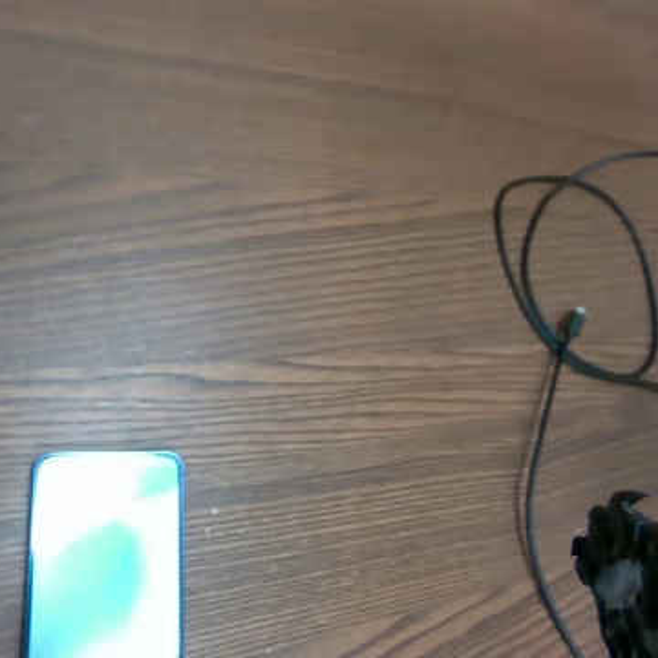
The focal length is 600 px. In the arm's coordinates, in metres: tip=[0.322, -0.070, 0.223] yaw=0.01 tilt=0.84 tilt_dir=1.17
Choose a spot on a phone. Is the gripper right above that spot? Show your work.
Phone: at (106, 494)
Going straight down, the gripper lands at: (72, 520)
Gap right in the picture ~ 0.016 m
Gap up in the picture ~ 0.013 m
Picture right, in the arm's axes = (cos(yaw), sin(yaw)) = (cos(0.01), sin(0.01)) = (1.000, 0.010)
Picture up, in the arm's axes = (-sin(yaw), cos(yaw)) = (-0.010, 1.000)
Move = gap right * picture right + gap up * picture up = 0.016 * (1.000, 0.010) + 0.013 * (-0.010, 1.000) = (0.016, 0.013) m
Goal = tip + move = (0.322, -0.070) + (0.016, 0.013) = (0.338, -0.057) m
Length of the move = sqrt(0.016**2 + 0.013**2) = 0.021 m
Lined up (within 0.02 m)? 0.021 >= 0.02, so no
